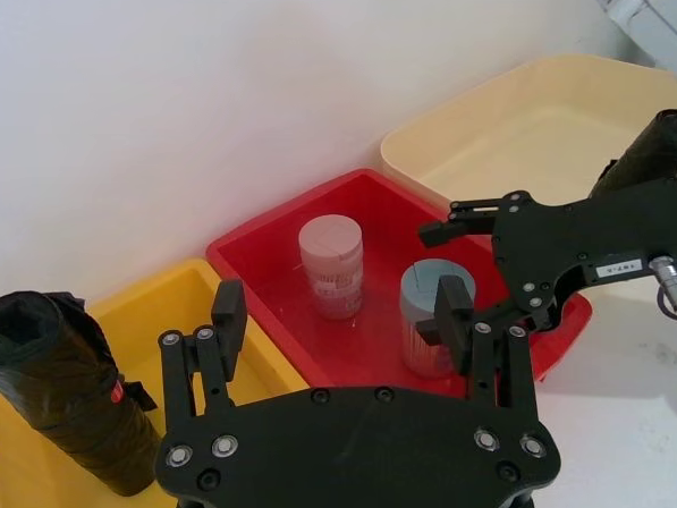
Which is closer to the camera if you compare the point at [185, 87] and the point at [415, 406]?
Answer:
point at [415, 406]
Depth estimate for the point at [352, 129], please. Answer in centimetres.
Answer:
44.4
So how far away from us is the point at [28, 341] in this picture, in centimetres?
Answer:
19.6
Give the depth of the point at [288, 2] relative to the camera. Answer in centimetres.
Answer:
34.2
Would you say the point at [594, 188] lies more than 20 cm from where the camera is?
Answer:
Yes.
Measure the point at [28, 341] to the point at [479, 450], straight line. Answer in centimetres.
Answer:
19.5
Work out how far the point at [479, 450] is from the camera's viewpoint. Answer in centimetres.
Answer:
10.7
